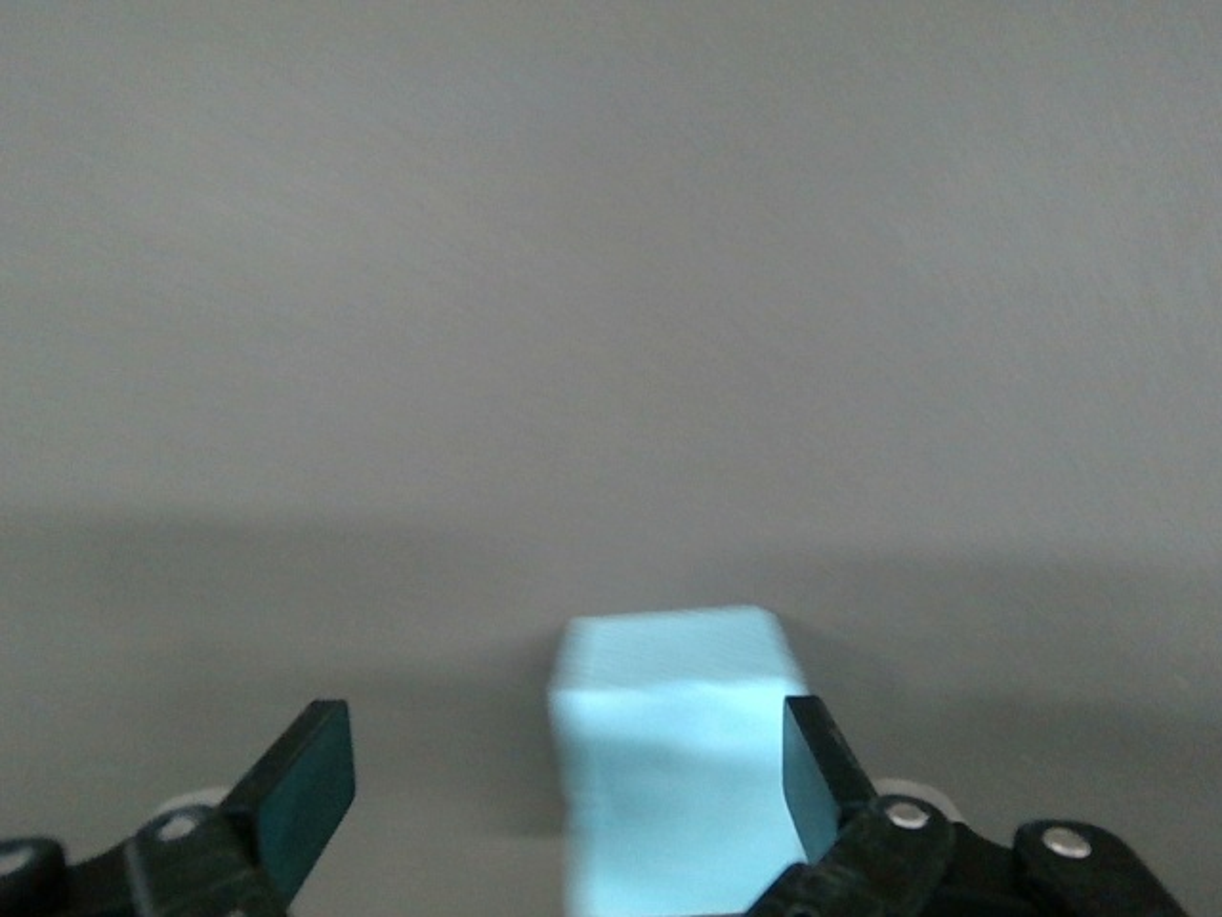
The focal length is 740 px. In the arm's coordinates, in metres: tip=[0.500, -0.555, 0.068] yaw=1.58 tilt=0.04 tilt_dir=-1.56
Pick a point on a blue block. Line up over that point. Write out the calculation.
Blue block: at (673, 755)
Spot straight below the gripper: (587, 670)
Error right in the picture ≈ 0.023 m
Error up in the picture ≈ -0.021 m
Picture right, in the arm's axes = (cos(yaw), sin(yaw)) = (cos(1.58), sin(1.58)) = (-0.009, 1.000)
Picture up, in the arm's axes = (-sin(yaw), cos(yaw)) = (-1.000, -0.009)
Move = error right × picture right + error up × picture up = 0.023 × (-0.009, 1.000) + (-0.021) × (-1.000, -0.009) = (0.021, 0.023) m
Goal = tip + move = (0.500, -0.555) + (0.021, 0.023) = (0.521, -0.532) m
Length of the move = √(0.021² + 0.023²) = 0.031 m
Lined up to begin with (within 0.02 m)? 0.031 ≥ 0.02, so no
